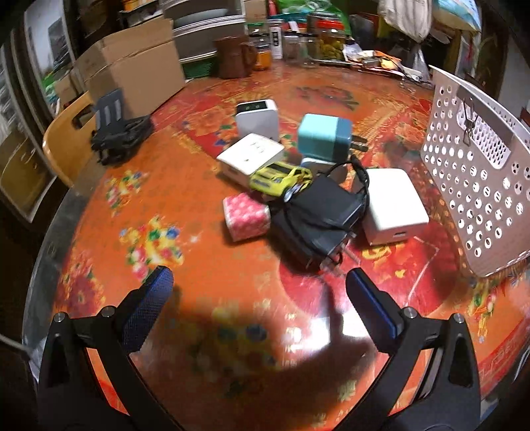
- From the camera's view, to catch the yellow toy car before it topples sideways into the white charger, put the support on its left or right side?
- Right
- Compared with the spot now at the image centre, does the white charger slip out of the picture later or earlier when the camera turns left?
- Earlier
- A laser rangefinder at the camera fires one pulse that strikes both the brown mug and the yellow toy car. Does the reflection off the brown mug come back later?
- Yes
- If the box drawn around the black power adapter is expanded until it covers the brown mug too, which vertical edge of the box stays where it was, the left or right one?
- Right
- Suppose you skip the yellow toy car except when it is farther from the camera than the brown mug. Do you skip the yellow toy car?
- Yes
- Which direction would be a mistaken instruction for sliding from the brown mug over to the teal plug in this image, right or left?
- Left
